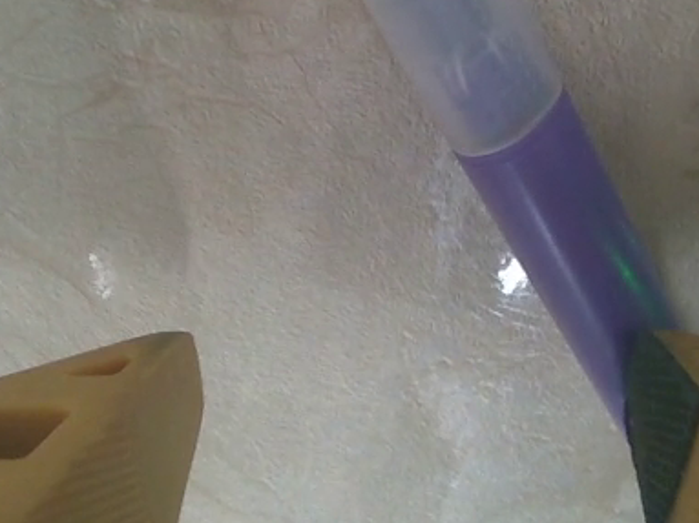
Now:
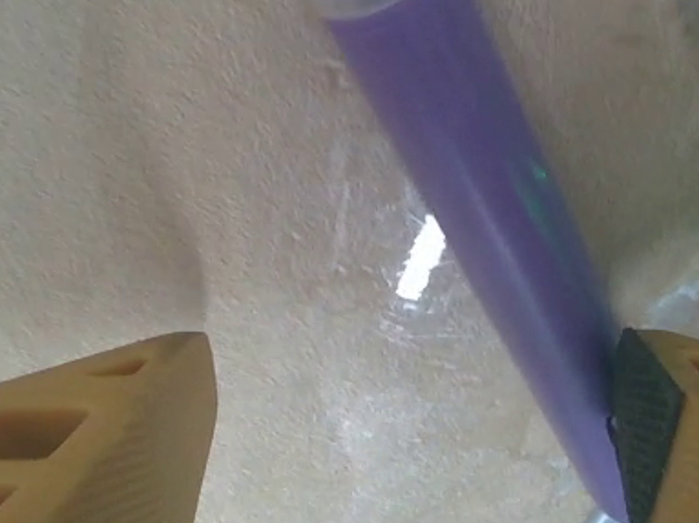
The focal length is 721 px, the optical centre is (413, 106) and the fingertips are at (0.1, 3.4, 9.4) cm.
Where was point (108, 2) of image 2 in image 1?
[250, 165]
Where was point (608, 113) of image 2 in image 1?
[679, 233]
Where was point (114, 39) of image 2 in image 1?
[255, 191]
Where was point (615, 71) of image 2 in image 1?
[683, 200]
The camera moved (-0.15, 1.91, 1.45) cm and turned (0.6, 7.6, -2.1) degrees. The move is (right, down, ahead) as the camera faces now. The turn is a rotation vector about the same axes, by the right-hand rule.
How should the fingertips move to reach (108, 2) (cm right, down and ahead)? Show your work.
Match in image 1: (250, 165)
Lens distortion: small
With the camera's turn undone = (250, 165) rotated by (-0.6, -7.6, 2.1) degrees = (143, 167)
Disparity in y = 167 − 2 = 165 px
Pixels from centre = 167 − 106 = 61 px
Depth = (focal length × move down − pixels from centre × move ahead) / disparity = (721 × 1.91 − 61 × 1.45) / 165 = (1377.11 − 88.45) / 165 = 1288.66 / 165 = 7.8 cm
Right of the camera = (x − centre x) × depth / focal length = (108 − 413) × 7.8 / 721 = -3.3 cm
Down from the camera = (y − centre y) × depth / focal length = (2 − 106) × 7.8 / 721 = -1.1 cm
From the fingertips = (right, down, depth) − fingertips = (-3.3, -1.1, 7.8) − (0.1, 3.4, 9.4) = (-3.4, -4.5, -1.6) cm
Would closing now pinch that exact spot? no
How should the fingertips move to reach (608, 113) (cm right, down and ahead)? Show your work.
Match in image 1: (679, 233)
Lens distortion: small
With the camera's turn undone = (679, 233) rotated by (-0.6, -7.6, 2.1) degrees = (571, 243)
Disparity in y = 243 − 113 = 130 px
Pixels from centre = 243 − 106 = 137 px
Depth = (focal length × move down − pixels from centre × move ahead) / disparity = (721 × 1.91 − 137 × 1.45) / 130 = (1377.11 − 198.65) / 130 = 1178.46 / 130 = 9.1 cm
Right of the camera = (x − centre x) × depth / focal length = (608 − 413) × 9.1 / 721 = 2.5 cm
Down from the camera = (y − centre y) × depth / focal length = (113 − 106) × 9.1 / 721 = 0.1 cm
From the fingertips = (right, down, depth) − fingertips = (2.5, 0.1, 9.1) − (0.1, 3.4, 9.4) = (2.4, -3.3, -0.3) cm
Would closing now pinch that exact spot? no
